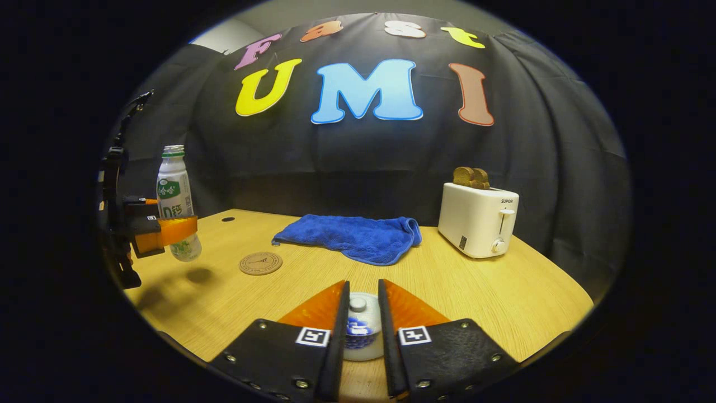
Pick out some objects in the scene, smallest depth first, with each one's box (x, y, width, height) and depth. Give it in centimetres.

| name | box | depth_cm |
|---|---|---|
| white toaster | [438, 182, 81, 76] | 30.1 |
| round cork coaster | [239, 252, 43, 23] | 30.2 |
| blue towel | [271, 214, 151, 52] | 40.3 |
| blue letter M | [311, 59, 112, 65] | 45.7 |
| yellow letter U | [235, 59, 67, 57] | 52.2 |

